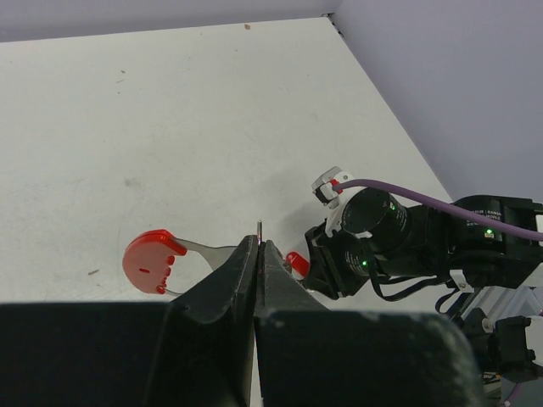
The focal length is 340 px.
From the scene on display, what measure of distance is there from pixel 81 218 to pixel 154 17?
0.379 metres

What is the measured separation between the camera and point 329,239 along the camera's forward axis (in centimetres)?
41.7

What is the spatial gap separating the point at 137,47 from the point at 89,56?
8.0 cm

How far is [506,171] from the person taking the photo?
0.709 m

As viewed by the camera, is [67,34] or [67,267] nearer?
[67,267]

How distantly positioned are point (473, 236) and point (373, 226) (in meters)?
0.087

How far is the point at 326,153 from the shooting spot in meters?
0.646

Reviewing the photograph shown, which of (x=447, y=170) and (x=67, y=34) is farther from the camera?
(x=447, y=170)

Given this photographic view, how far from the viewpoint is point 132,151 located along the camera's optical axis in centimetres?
48.2

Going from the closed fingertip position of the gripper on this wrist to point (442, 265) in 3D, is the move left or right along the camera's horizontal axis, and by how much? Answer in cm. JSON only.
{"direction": "right", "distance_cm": 17.4}

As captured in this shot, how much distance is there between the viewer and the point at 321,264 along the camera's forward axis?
0.435 metres

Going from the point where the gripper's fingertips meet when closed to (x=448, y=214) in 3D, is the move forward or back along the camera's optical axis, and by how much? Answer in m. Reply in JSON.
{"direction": "forward", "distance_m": 0.175}

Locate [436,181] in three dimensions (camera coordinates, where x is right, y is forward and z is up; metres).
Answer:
(0.383, 0.762, 0.061)

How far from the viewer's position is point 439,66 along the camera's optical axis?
730mm

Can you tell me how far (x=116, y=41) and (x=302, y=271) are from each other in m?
0.473

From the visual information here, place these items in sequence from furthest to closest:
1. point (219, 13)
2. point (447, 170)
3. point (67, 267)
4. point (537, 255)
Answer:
point (447, 170)
point (219, 13)
point (67, 267)
point (537, 255)

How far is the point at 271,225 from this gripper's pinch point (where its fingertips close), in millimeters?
384

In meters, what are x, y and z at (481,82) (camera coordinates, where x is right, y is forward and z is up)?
(0.437, 0.681, 0.258)

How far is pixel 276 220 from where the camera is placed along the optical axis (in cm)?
54.1

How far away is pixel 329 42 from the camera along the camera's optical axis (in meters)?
0.793

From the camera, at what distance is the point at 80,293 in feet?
1.271

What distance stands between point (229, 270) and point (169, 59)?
56.7 cm

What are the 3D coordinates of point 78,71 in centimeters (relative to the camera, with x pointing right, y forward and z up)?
(-28.6, 49.3, 20.3)

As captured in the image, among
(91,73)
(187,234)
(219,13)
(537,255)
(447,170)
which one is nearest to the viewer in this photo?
(537,255)

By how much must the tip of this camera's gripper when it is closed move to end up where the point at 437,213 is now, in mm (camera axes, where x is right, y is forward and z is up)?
(173, 184, 11)

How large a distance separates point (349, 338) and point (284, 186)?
0.543 metres
